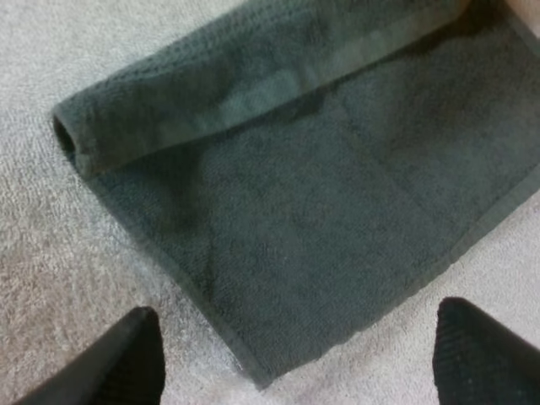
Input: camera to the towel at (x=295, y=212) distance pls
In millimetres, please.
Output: ~311 millimetres.
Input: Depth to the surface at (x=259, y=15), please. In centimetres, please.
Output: ~30.4 centimetres.
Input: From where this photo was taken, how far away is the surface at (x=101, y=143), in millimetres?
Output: ~283 millimetres.
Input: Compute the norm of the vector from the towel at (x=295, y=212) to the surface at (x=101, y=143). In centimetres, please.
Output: ~11.7 centimetres.
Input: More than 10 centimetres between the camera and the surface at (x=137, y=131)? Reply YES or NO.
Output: YES.
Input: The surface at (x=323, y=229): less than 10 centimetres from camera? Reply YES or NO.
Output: NO.
